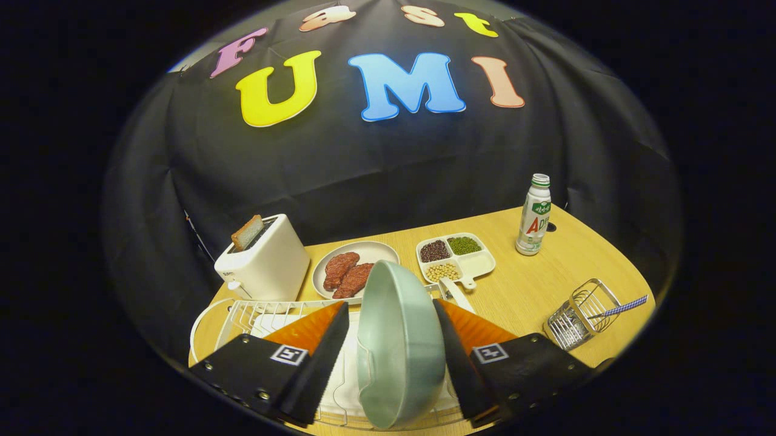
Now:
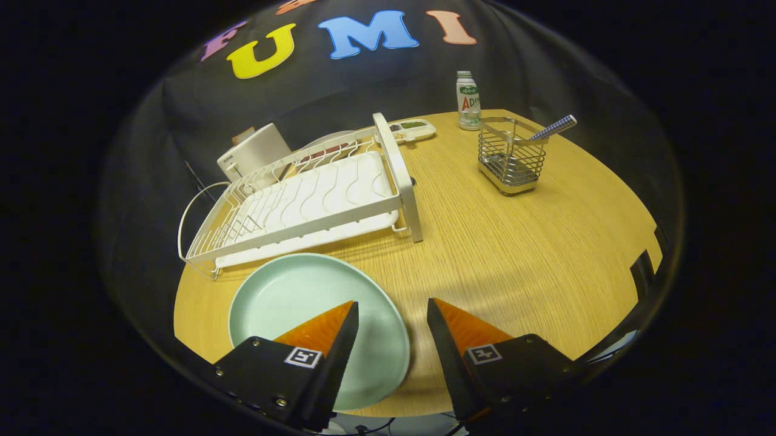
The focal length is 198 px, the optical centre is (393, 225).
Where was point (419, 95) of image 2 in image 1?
[460, 184]
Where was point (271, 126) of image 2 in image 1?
[284, 220]
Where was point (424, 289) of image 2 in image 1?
out of view
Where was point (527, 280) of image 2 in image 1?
out of view
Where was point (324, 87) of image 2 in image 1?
[352, 165]
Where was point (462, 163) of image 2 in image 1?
[529, 316]
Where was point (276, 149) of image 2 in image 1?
[290, 258]
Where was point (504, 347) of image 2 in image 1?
on the gripper
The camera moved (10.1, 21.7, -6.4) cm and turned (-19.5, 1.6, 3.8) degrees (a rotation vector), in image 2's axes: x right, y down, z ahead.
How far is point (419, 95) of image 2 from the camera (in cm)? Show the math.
Match in image 1: (460, 184)
Lens distortion: too large to triangulate
Depth ≈ 65.1 cm
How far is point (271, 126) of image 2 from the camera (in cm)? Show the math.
Match in image 1: (284, 220)
Lens distortion: too large to triangulate
Depth ≈ 44.6 cm
